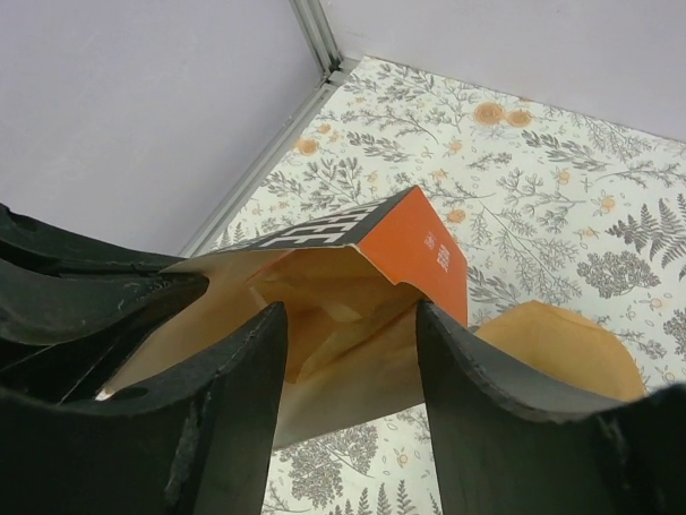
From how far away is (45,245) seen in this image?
11.7 centimetres

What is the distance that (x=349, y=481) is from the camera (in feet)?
1.442

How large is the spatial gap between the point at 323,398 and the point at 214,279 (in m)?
0.064

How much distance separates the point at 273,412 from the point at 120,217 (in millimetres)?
551

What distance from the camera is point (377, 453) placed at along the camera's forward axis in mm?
444

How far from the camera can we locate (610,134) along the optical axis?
1.708 feet

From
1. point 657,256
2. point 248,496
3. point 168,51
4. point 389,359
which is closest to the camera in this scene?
point 248,496

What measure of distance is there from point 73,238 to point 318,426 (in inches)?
4.37

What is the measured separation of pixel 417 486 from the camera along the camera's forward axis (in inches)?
16.53

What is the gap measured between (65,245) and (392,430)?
15.40 inches

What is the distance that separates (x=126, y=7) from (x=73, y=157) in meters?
0.177

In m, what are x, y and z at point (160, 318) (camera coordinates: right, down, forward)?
(-0.069, 0.023, 0.168)

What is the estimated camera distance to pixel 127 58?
0.508 metres

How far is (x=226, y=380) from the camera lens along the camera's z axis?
84mm

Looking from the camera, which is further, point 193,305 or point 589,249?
point 589,249

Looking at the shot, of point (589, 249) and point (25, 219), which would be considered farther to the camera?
point (589, 249)

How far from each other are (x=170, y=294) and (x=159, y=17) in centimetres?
48.6

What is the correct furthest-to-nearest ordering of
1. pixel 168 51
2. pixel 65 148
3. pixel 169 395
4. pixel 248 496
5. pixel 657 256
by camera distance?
pixel 168 51 > pixel 65 148 > pixel 657 256 > pixel 248 496 > pixel 169 395

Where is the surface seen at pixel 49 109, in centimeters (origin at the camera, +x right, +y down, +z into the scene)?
(-31.0, -15.6, 47.1)

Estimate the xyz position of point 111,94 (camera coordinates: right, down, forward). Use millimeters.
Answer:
(-266, -188, 512)

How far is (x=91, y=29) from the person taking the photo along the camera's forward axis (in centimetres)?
46.8

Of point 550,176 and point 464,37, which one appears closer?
point 550,176

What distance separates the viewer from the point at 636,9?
40.8 centimetres
